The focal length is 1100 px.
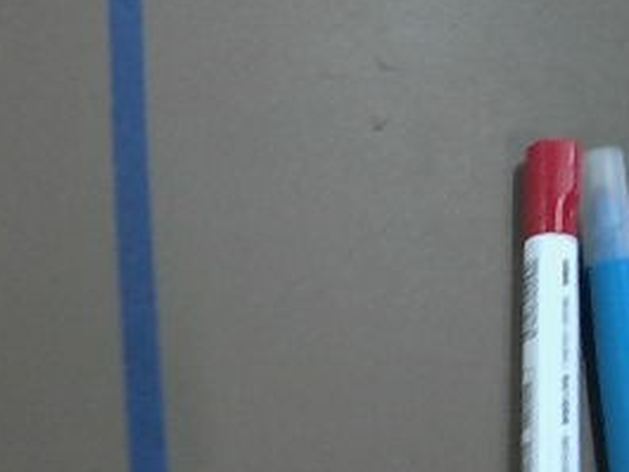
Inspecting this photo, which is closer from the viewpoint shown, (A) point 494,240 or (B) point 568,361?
(B) point 568,361

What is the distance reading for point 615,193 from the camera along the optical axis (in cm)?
32.8

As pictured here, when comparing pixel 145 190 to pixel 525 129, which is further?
pixel 525 129

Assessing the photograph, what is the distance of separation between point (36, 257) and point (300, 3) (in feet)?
0.38

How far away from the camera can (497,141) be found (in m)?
0.34

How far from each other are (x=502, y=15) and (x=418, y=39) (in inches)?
1.18

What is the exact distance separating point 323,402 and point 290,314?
0.03 meters

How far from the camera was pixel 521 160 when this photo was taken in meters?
0.34

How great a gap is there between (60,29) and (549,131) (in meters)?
0.15

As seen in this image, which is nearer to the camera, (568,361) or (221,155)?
(568,361)

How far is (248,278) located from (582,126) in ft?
0.39

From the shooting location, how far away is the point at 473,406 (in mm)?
310

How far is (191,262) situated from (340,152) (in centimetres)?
5.7

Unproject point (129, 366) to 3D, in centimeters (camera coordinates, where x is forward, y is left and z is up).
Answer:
(30.0, 5.1, -3.6)

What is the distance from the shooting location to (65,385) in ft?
0.97

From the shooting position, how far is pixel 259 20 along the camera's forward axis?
0.34 m

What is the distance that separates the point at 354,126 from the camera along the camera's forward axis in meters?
0.34

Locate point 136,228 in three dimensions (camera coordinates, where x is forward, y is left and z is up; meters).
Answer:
(0.314, 0.051, 0.002)

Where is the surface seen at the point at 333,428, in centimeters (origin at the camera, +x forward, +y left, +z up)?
(30.2, -0.5, -5.3)

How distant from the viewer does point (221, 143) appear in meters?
0.33

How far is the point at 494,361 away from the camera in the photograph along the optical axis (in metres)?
0.32
